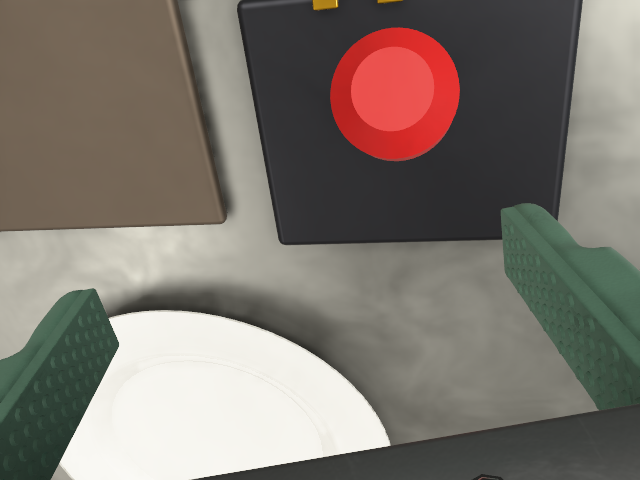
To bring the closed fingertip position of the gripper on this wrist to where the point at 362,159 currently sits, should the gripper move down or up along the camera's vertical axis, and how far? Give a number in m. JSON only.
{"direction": "up", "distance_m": 0.054}

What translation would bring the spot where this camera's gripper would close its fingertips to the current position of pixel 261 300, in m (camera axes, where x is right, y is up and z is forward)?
(-0.036, -0.031, 0.233)

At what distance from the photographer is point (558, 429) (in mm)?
61

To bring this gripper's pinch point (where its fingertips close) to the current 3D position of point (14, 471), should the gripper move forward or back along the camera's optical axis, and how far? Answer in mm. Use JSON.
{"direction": "back", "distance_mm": 47}

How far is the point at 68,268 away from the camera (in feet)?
1.299

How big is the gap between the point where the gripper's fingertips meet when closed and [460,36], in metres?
0.165

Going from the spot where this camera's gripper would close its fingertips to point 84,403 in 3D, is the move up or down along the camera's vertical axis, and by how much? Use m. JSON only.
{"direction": "down", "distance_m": 0.029}

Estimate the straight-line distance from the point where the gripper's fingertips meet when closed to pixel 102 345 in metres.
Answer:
0.056

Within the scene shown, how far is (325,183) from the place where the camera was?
1.005ft

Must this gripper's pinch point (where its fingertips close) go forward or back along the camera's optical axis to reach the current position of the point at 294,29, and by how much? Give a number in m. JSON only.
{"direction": "forward", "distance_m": 0.114}

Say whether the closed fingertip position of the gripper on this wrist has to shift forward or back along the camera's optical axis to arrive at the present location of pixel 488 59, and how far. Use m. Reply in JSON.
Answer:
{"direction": "forward", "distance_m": 0.108}

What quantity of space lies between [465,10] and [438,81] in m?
0.127

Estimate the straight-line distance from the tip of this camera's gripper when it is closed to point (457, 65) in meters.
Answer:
0.163

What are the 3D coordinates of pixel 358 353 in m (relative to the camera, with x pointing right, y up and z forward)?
(0.028, -0.082, 0.397)

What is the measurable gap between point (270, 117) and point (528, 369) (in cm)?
24.8

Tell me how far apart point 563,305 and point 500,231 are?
7.95 inches

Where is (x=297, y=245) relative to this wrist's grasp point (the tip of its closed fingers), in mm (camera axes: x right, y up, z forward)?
(-9, 7, 205)

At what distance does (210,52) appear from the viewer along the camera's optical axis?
30.0 cm

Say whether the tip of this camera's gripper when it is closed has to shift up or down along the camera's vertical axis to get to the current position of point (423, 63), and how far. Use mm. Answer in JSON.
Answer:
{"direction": "up", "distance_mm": 57}

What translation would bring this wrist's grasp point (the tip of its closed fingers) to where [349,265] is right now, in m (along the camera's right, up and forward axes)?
(0.025, -0.006, 0.207)
